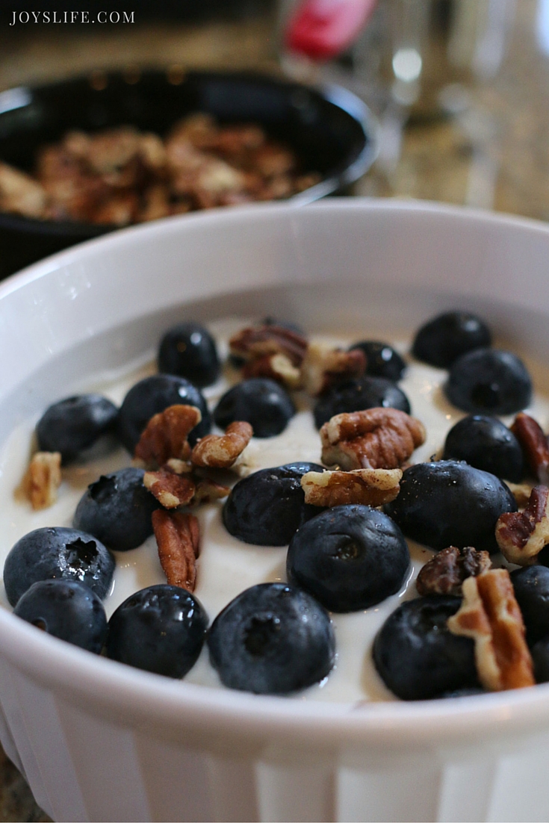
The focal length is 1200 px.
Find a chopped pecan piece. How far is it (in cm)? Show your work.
Position in the image: (494, 631)
Edge pixels: (479, 575), (510, 688)
Size in the image = sqrt((510 - 479)**2 + (688 - 575)**2) = 117 px
Real size ~ 1.4 cm
Depth = focal length * real size / size in the image = 1200 * 1.4 / 117 = 14.4 cm
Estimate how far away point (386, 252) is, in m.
0.213
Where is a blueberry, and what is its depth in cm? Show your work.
Position in the image: (451, 505)
Edge pixels: (388, 502), (514, 511)
Size in the image = sqrt((514 - 388)**2 + (511 - 502)**2) = 126 px
Real size ~ 1.7 cm
Depth = focal length * real size / size in the image = 1200 * 1.7 / 126 = 16.2 cm
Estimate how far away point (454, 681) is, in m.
0.140
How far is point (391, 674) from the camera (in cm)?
14.3
